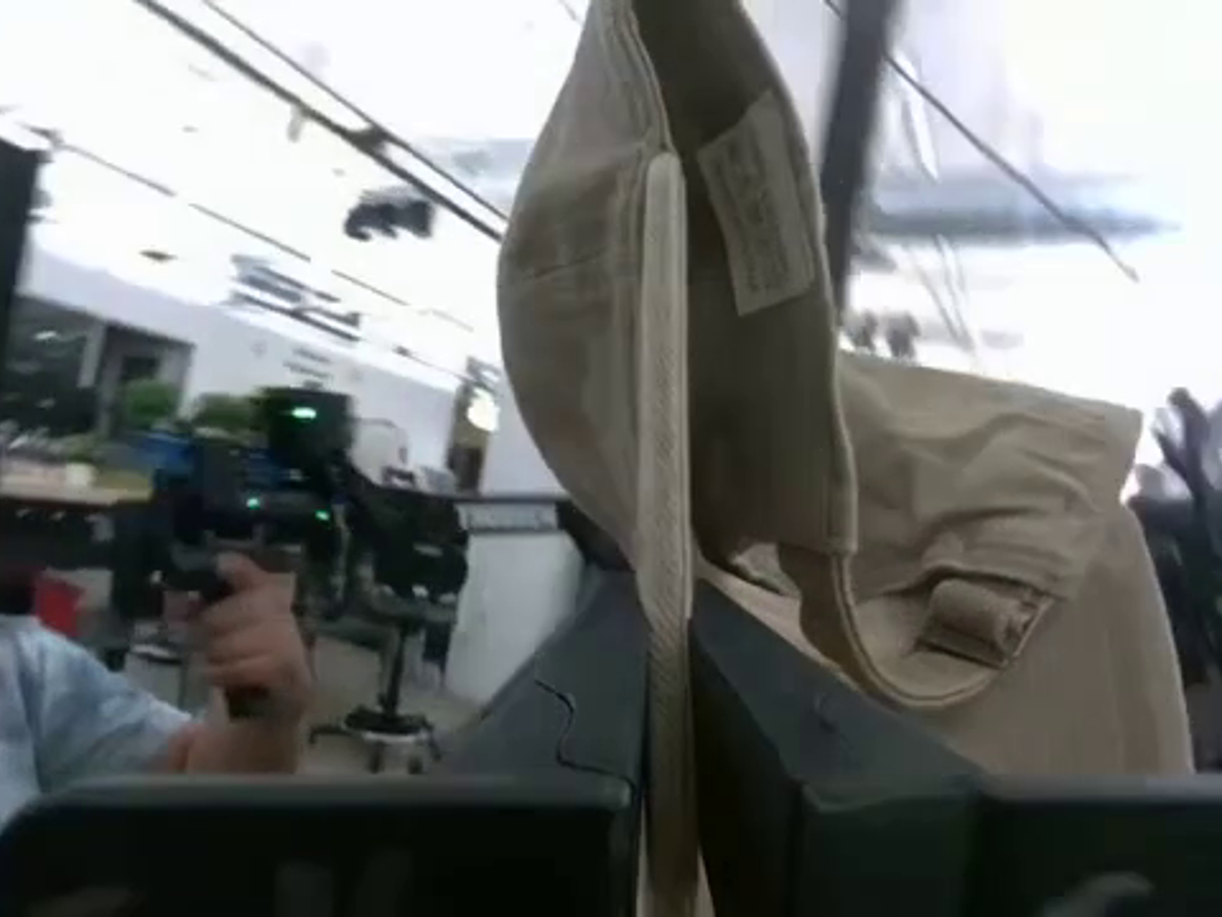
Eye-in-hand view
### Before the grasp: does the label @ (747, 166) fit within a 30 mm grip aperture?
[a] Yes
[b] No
[a] Yes

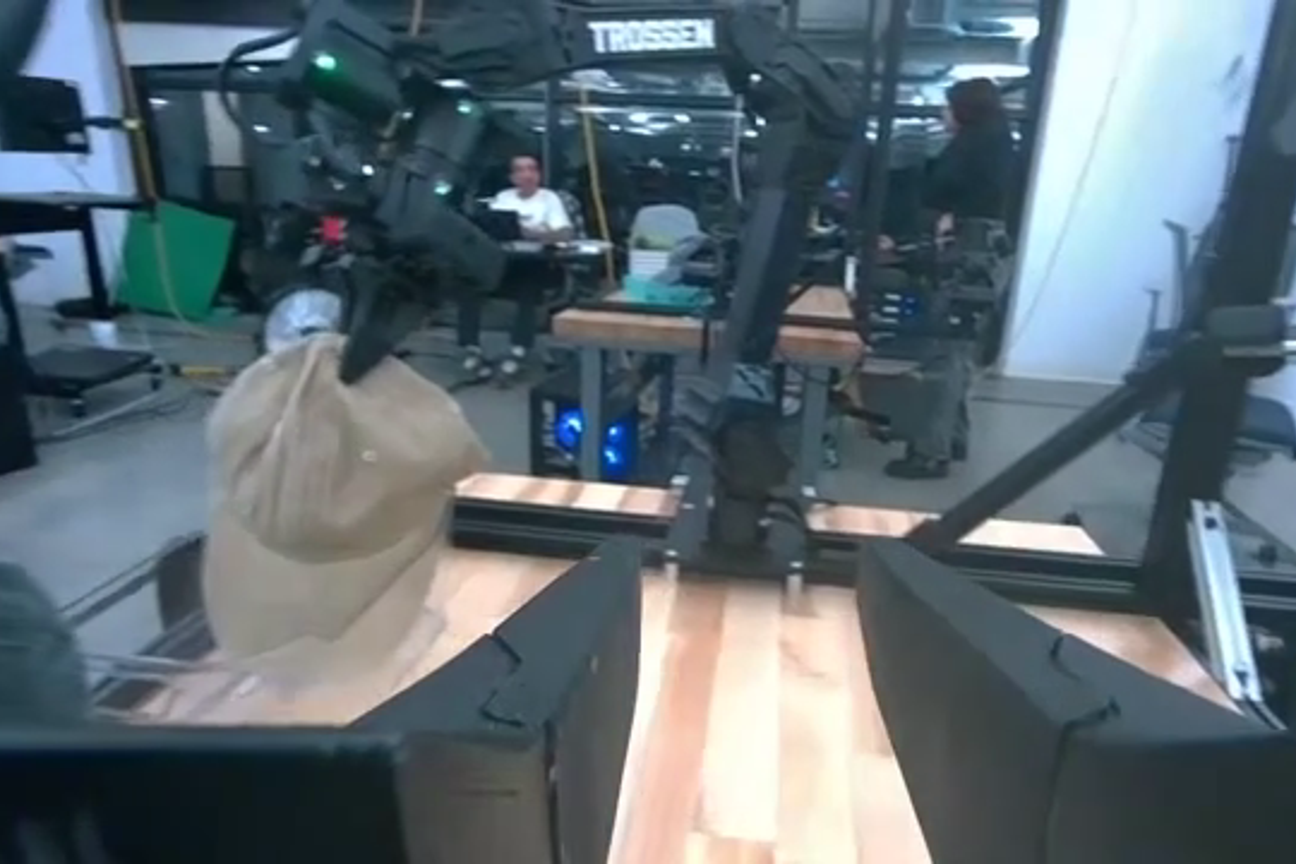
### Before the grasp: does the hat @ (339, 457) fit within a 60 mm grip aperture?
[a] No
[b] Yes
[a] No

